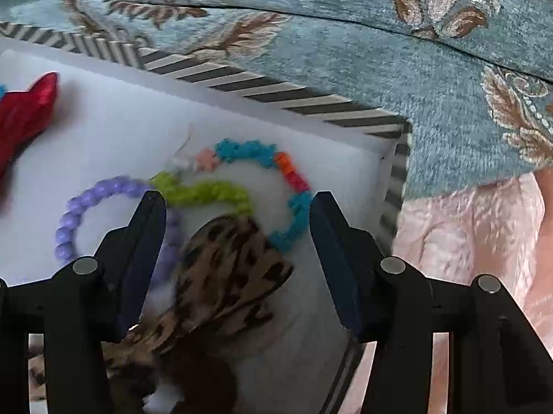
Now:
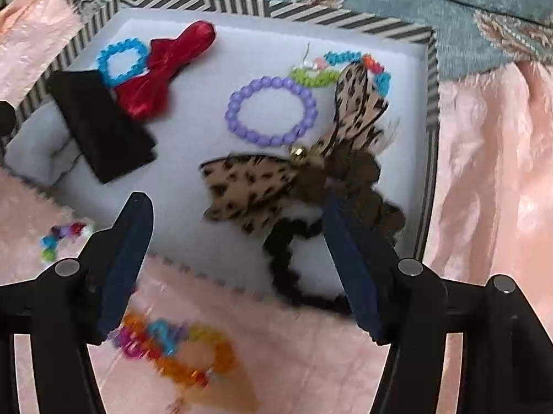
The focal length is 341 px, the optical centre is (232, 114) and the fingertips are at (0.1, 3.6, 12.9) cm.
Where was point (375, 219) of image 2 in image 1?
out of view
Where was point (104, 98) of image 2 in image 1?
out of view
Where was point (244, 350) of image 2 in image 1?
out of view
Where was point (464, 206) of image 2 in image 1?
out of view
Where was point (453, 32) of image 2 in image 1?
[446, 107]
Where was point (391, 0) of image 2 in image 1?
[350, 44]
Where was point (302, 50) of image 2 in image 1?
[182, 135]
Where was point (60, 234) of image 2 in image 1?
out of view
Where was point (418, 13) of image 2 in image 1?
[392, 67]
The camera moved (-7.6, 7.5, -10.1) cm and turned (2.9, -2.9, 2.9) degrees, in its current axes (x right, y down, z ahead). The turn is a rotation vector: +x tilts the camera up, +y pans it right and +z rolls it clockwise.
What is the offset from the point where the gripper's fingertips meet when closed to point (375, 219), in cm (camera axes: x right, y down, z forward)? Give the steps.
Match in image 1: out of view, so can't triangulate
Depth by eye: about 16.6 cm
Right of the camera: about 7.7 cm
Down from the camera: about 5.6 cm
From the fingertips = (right, down, depth) - fingertips = (7.7, 5.6, 16.6) - (0.1, 3.6, 12.9) = (7.6, 2.0, 3.7) cm
Is that point where the fingertips would close? no
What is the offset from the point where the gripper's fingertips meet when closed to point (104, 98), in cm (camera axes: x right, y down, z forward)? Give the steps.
Match in image 1: out of view, so can't triangulate
Depth by eye: about 25.8 cm
Right of the camera: about -10.2 cm
Down from the camera: about -1.3 cm
From the fingertips = (right, down, depth) - fingertips = (-10.2, -1.3, 25.8) - (0.1, 3.6, 12.9) = (-10.3, -4.9, 12.9) cm
Is that point where the fingertips would close? no
